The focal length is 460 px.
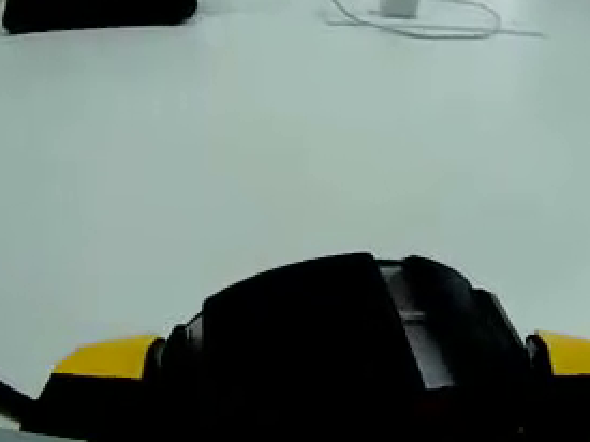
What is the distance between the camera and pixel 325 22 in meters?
0.459

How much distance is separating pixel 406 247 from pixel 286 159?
0.090 metres

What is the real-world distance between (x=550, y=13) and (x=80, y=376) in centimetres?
77.1

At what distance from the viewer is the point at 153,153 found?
258mm

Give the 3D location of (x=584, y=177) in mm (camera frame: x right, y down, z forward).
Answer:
(190, -22, 257)

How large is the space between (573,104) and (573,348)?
13.24 inches

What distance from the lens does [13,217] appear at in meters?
0.207

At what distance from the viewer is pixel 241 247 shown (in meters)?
0.205

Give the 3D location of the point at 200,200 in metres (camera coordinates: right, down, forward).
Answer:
(-0.048, -0.009, 0.228)

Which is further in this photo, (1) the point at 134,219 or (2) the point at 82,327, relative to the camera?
(1) the point at 134,219

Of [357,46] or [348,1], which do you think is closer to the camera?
[357,46]

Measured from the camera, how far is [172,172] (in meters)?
0.244

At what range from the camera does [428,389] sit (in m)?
0.069

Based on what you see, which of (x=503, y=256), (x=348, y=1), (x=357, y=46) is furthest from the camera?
(x=348, y=1)

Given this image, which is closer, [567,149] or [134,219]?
[134,219]

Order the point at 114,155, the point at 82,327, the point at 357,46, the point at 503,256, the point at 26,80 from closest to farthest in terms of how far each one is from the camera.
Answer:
1. the point at 82,327
2. the point at 503,256
3. the point at 114,155
4. the point at 26,80
5. the point at 357,46

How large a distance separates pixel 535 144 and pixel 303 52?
21.7 centimetres

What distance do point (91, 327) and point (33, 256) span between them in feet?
0.177

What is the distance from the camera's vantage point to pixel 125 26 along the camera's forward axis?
1.402 ft

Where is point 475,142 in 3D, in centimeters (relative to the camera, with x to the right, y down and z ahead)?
(12.0, -5.0, 28.3)

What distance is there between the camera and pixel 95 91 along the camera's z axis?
31.5cm

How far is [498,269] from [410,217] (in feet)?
0.170

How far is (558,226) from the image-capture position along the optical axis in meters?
0.224
